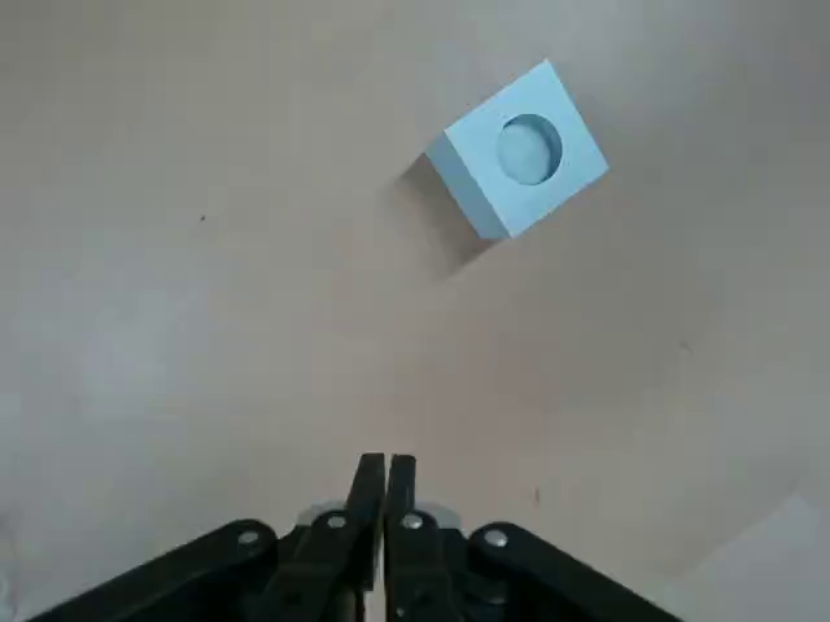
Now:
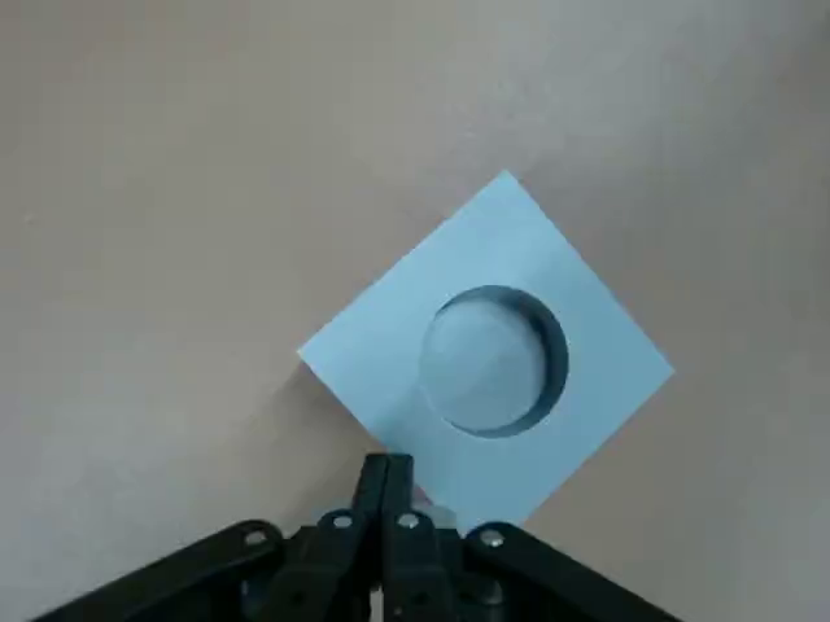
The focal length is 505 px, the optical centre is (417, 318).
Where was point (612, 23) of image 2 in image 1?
out of view
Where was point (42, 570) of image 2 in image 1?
[267, 255]
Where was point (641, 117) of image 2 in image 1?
[623, 44]
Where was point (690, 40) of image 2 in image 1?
out of view
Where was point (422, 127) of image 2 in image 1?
[496, 33]
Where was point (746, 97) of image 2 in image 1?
[687, 41]
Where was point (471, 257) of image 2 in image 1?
[525, 99]
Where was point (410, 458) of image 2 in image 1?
on the gripper
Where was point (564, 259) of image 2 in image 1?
[567, 107]
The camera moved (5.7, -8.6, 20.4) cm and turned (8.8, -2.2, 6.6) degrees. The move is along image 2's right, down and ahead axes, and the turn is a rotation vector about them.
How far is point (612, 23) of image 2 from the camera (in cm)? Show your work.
Same point in image 1: out of view, so can't triangulate
Depth: about 25.8 cm
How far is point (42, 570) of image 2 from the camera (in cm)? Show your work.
Same point in image 1: (267, 255)
Lens distortion: small
Corrected for the turn = (267, 255) rotated by (-8.8, 2.2, -6.6) degrees = (287, 349)
Disparity in x = 287 - 42 = 245 px
Pixels from centre = 287 - 417 = -130 px
Depth = (focal length * move right - pixels from centre * move ahead) / disparity = (505 * 5.7 - (-130) * 20.4) / 245 = (2878.5 - (-2652)) / 245 = 5530.5 / 245 = 22.6 cm
